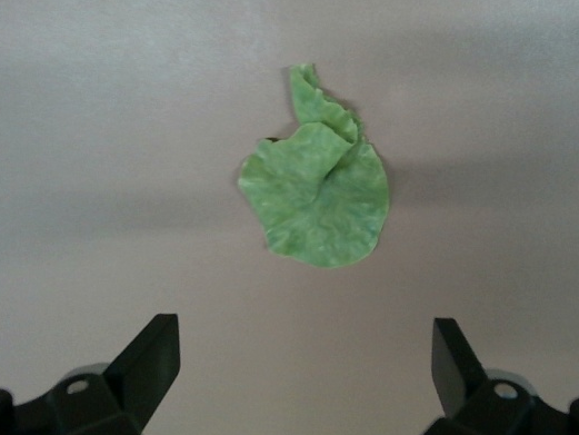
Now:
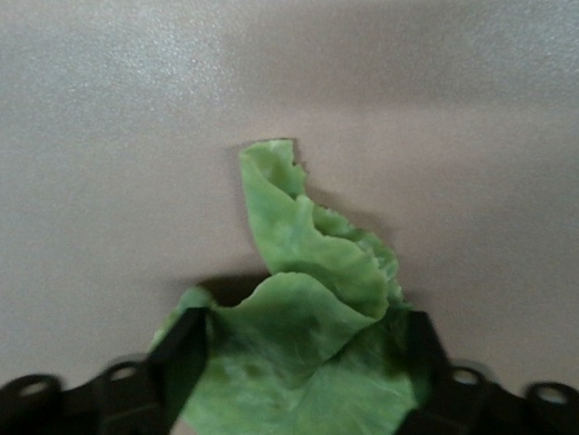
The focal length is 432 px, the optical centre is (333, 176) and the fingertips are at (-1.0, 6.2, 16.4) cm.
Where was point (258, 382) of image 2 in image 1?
[295, 187]
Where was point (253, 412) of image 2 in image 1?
[293, 203]
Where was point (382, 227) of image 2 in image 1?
[355, 107]
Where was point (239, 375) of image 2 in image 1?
[287, 179]
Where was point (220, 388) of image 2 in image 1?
[276, 189]
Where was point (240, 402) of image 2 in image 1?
[286, 197]
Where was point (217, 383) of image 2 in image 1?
[274, 186]
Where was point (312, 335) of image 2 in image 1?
[323, 154]
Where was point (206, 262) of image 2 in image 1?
[269, 127]
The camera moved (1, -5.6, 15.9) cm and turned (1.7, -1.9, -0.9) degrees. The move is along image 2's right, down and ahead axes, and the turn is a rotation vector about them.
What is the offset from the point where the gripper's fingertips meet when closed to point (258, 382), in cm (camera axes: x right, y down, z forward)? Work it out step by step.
Match in image 1: (295, 187)
Lens distortion: small
Corrected for the turn = (295, 187) rotated by (-1.7, 1.9, 0.9) degrees = (309, 199)
Shift in y = 199 - 382 = -183 px
Pixels from centre = 199 - 176 = 23 px
Depth = (focal length * move down - pixels from centre * move ahead) / shift = (432 * (-5.6) - 23 * 15.9) / (-183) = (-2419.2 - 365.7) / (-183) = -2784.9 / (-183) = 15.2 cm
Right of the camera = (x - centre x) * depth / focal length = (258 - 333) * 15.2 / 432 = -2.6 cm
Down from the camera = (y - centre y) * depth / focal length = (382 - 176) * 15.2 / 432 = 7.2 cm
From the fingertips = (right, down, depth) - fingertips = (-2.6, 7.2, 15.2) - (-1.0, 6.2, 16.4) = (-1.6, 1.0, -1.2) cm
Is that point where the fingertips would close? yes
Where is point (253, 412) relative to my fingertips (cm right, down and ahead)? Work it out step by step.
Match in image 1: (293, 203)
Lens distortion: small
Corrected for the turn = (293, 203) rotated by (-1.7, 1.9, 0.9) degrees = (307, 215)
Shift in y = 215 - 412 = -197 px
Pixels from centre = 215 - 176 = 39 px
Depth = (focal length * move down - pixels from centre * move ahead) / shift = (432 * (-5.6) - 39 * 15.9) / (-197) = (-2419.2 - 620.1) / (-197) = -3039.3 / (-197) = 15.4 cm
Right of the camera = (x - centre x) * depth / focal length = (253 - 333) * 15.4 / 432 = -2.9 cm
Down from the camera = (y - centre y) * depth / focal length = (412 - 176) * 15.4 / 432 = 8.4 cm
From the fingertips = (right, down, depth) - fingertips = (-2.9, 8.4, 15.4) - (-1.0, 6.2, 16.4) = (-1.9, 2.2, -1.0) cm
Is that point where the fingertips would close? no
